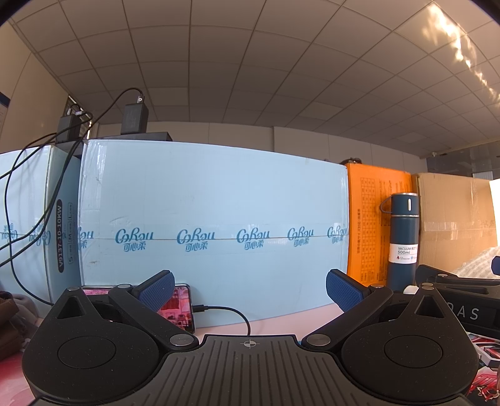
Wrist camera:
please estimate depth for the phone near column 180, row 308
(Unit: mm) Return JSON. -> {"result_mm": 291}
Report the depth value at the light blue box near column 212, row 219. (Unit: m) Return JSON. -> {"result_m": 0.329}
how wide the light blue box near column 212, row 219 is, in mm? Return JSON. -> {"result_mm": 236}
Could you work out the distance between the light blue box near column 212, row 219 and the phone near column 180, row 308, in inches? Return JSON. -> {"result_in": 5.3}
